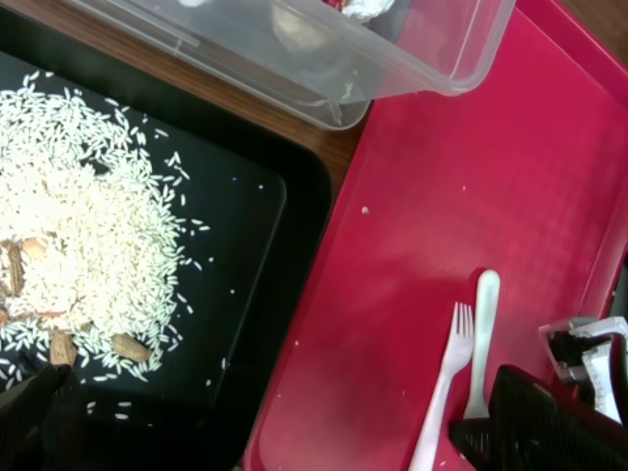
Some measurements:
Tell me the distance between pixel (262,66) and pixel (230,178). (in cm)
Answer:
6.7 cm
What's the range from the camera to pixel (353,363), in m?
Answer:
0.296 m
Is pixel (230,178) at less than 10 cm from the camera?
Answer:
no
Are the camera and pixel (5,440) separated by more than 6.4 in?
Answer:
no
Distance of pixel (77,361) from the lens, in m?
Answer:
0.215 m
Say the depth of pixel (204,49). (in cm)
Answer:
22.8 cm
